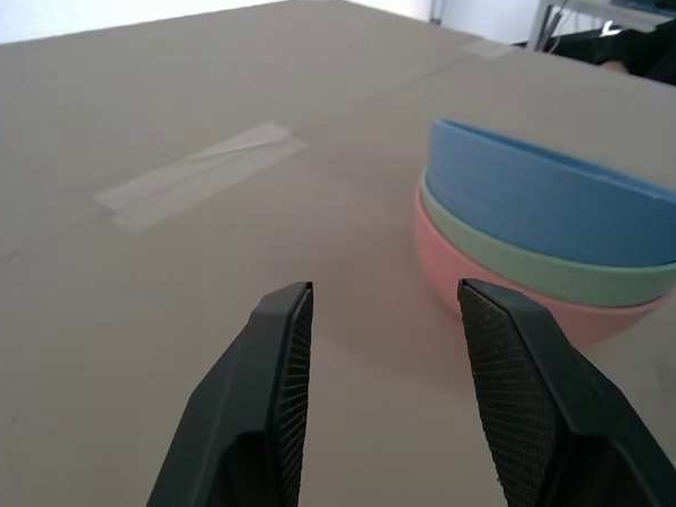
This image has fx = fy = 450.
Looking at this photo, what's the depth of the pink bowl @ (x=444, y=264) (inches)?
8.8 inches
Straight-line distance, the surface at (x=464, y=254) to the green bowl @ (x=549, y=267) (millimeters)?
38 millimeters
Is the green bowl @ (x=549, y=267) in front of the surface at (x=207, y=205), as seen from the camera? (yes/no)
yes
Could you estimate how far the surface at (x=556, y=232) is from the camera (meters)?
0.177 meters
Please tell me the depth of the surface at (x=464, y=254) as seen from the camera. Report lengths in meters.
0.209 meters
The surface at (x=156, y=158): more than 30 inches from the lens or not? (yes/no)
no
